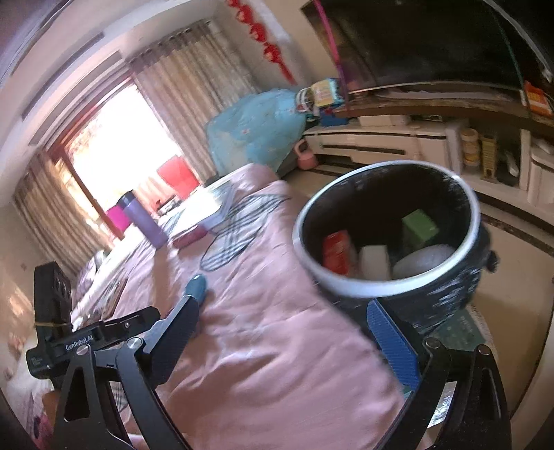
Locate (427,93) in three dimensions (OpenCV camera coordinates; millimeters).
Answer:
(630, -625, 608)

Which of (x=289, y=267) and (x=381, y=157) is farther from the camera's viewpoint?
(x=381, y=157)

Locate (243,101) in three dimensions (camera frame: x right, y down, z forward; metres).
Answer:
(-0.372, -1.324, 1.757)

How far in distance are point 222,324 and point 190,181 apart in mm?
3255

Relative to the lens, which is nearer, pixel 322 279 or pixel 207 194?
pixel 322 279

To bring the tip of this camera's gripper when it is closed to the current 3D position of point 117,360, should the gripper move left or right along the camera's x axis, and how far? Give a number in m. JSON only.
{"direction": "left", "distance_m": 0.062}

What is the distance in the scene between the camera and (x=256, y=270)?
0.26 meters

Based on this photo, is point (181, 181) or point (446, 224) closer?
point (446, 224)

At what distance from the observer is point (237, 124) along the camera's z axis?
5.313 feet

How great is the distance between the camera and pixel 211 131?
1.82 m

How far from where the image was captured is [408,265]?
19.2cm

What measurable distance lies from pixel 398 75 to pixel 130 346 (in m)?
1.25

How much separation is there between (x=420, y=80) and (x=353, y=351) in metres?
1.13

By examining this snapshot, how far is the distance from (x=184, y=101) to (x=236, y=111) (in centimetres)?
61.9

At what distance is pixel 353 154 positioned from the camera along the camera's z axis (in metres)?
1.17

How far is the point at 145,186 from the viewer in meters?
2.75

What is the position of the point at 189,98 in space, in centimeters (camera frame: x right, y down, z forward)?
(-94.5, -142.4, 170.7)

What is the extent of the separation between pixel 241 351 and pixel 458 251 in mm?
205

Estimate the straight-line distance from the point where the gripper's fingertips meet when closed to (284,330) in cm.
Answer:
6.6

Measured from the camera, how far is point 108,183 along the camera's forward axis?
2.37 m

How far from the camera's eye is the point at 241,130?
1576 millimetres

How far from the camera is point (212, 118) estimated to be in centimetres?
191.6

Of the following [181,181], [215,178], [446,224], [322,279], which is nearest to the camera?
[322,279]

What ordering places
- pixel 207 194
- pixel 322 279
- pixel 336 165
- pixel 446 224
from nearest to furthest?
pixel 322 279 < pixel 446 224 < pixel 207 194 < pixel 336 165

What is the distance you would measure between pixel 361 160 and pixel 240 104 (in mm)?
1351

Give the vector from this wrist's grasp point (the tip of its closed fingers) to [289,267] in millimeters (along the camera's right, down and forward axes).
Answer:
(7, -5, 98)

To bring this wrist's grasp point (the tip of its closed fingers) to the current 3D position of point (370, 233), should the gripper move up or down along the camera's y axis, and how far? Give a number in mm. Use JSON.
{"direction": "up", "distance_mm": 43}
